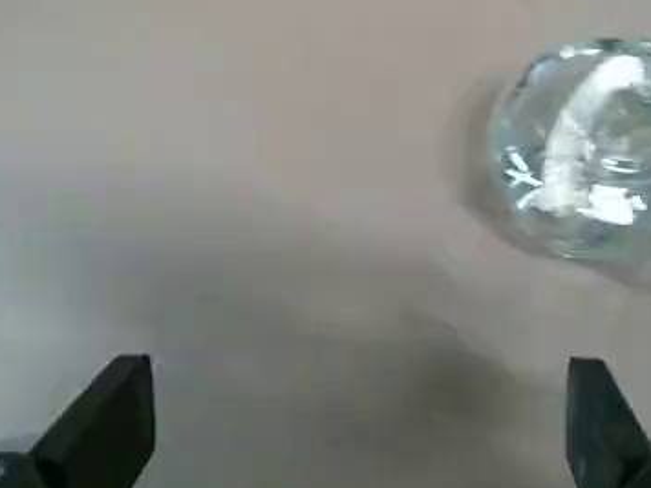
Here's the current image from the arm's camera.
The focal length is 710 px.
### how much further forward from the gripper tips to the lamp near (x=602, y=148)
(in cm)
6.3 cm

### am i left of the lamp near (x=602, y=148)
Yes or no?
yes

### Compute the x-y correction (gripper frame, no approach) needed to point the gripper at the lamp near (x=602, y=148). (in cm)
right 6.7 cm / up 4.0 cm

